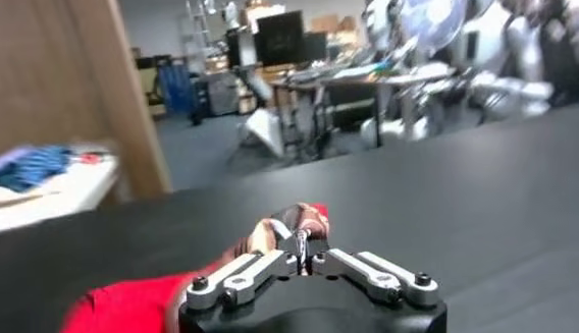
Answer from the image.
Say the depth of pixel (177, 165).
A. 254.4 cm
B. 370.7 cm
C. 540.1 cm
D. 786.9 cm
B

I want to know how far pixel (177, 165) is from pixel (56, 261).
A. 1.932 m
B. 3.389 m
B

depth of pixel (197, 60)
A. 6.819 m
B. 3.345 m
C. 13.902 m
A

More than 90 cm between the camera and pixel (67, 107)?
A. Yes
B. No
A

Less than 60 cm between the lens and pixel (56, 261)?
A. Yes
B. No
A

